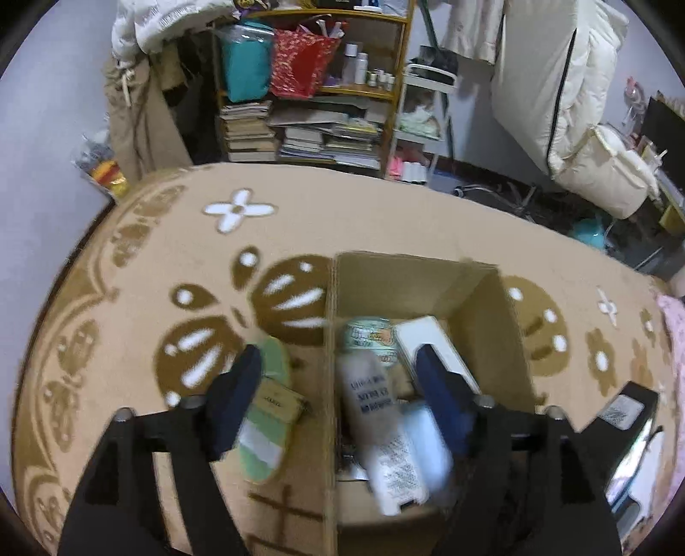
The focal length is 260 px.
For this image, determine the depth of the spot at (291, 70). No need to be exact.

0.65 m

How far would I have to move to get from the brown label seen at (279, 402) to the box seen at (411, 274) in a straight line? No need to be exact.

0.16 m

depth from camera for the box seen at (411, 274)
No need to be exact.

0.21 m

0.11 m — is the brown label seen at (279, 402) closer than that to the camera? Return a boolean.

false

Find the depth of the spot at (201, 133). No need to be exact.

0.95 m

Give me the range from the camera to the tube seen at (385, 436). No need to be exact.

0.17 m

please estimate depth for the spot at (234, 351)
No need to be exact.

0.25 m

